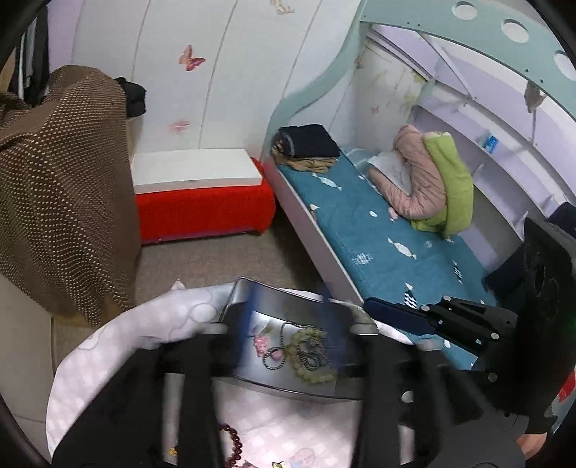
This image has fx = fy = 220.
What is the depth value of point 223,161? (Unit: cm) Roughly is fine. Approximately 105 cm
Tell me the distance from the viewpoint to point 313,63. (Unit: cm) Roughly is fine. Approximately 94 cm
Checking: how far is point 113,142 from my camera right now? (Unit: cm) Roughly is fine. Approximately 47 cm
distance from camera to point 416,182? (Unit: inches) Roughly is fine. Approximately 41 in
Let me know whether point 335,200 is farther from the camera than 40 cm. Yes
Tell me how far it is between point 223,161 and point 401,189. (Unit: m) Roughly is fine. Approximately 0.98 m
